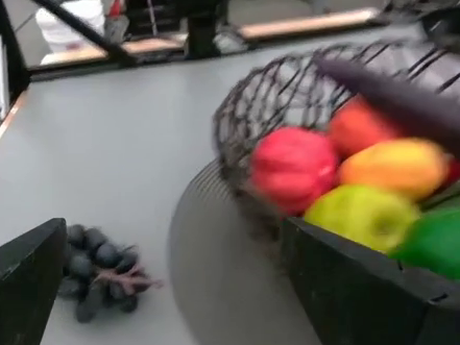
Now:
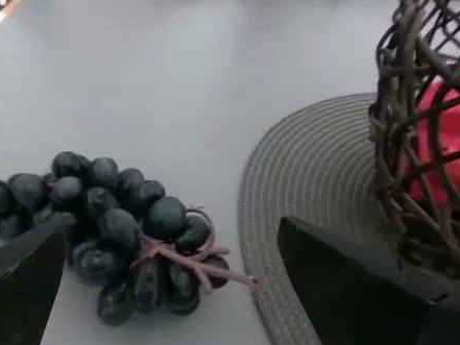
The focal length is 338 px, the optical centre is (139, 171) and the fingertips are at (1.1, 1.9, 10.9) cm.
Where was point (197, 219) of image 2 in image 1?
[126, 252]
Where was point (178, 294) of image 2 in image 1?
[116, 298]
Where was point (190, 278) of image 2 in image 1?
[120, 288]
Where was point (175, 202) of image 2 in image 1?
[109, 245]
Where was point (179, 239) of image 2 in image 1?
[117, 266]
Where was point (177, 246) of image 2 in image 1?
[117, 270]
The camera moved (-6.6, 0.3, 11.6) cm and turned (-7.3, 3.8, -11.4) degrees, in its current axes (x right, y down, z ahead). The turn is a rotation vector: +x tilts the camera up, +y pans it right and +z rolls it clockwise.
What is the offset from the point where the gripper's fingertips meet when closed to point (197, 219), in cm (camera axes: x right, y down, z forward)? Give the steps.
In image 1: (126, 252)
Lens distortion: small
Without the rotation = (126, 252) rotated by (7.3, -3.8, 11.4) degrees = (93, 202)
Disparity in x = 93 - 197 = -104 px
Pixels from centre = 93 - 139 = -46 px
Depth = (focal length * move right - pixels from centre * move ahead) / disparity = (338 * (-6.6) - (-46) * 11.6) / (-104) = (-2230.8 - (-533.6)) / (-104) = -1697.2 / (-104) = 16.3 cm
Right of the camera = (x - centre x) * depth / focal length = (197 - 139) * 16.3 / 338 = 2.8 cm
Down from the camera = (y - centre y) * depth / focal length = (219 - 171) * 16.3 / 338 = 2.3 cm
From the fingertips = (right, down, depth) - fingertips = (2.8, 2.3, 16.3) - (1.1, 1.9, 10.9) = (1.7, 0.4, 5.4) cm
If I closed now, would that point be between the fingertips? no
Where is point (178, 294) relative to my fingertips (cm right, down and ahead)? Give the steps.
In image 1: (116, 298)
Lens distortion: small
Without the rotation = (116, 298) rotated by (7.3, -3.8, 11.4) degrees = (75, 243)
Disparity in x = 75 - 178 = -103 px
Pixels from centre = 75 - 139 = -64 px
Depth = (focal length * move right - pixels from centre * move ahead) / disparity = (338 * (-6.6) - (-64) * 11.6) / (-103) = (-2230.8 - (-742.4)) / (-103) = -1488.4 / (-103) = 14.5 cm
Right of the camera = (x - centre x) * depth / focal length = (178 - 139) * 14.5 / 338 = 1.7 cm
Down from the camera = (y - centre y) * depth / focal length = (294 - 171) * 14.5 / 338 = 5.3 cm
From the fingertips = (right, down, depth) - fingertips = (1.7, 5.3, 14.5) - (1.1, 1.9, 10.9) = (0.6, 3.4, 3.6) cm
If I closed now, would that point be between the fingertips? no
